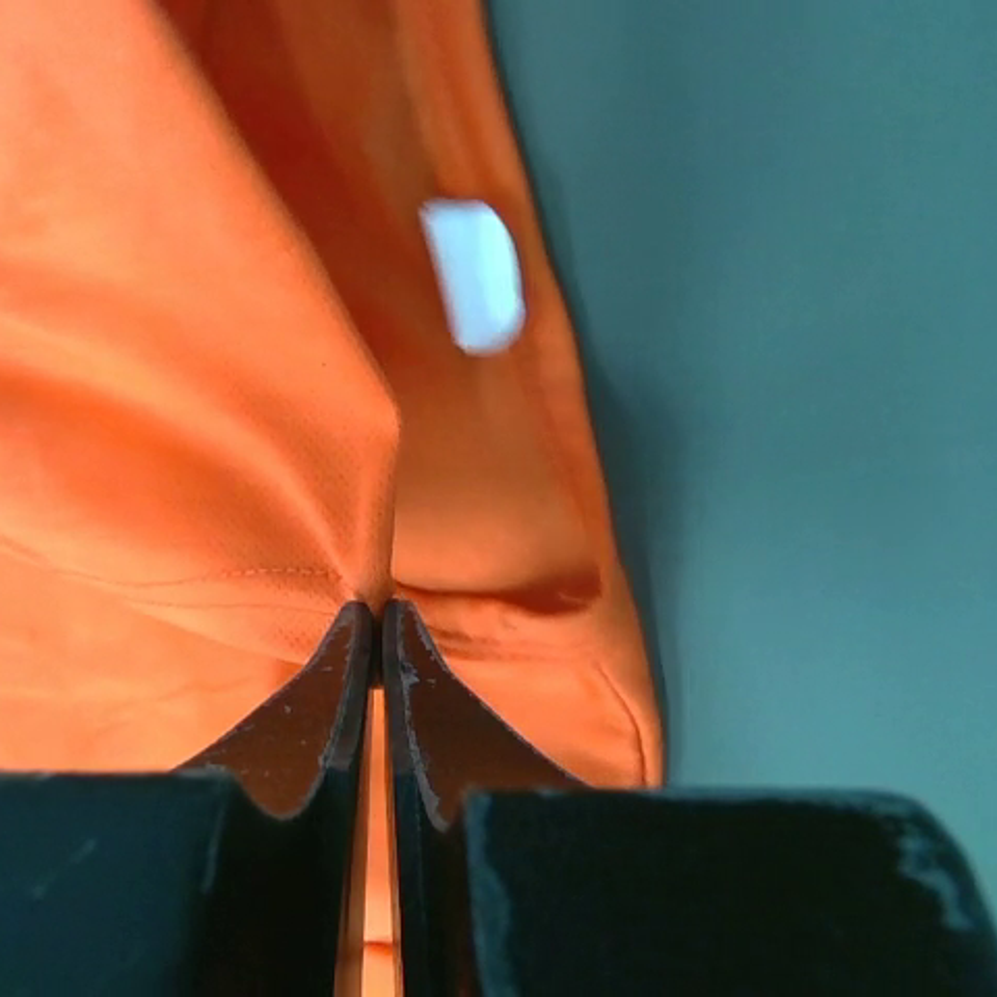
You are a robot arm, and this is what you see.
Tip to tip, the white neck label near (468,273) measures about twenty-seven millimetres.
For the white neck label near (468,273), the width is fifteen millimetres.
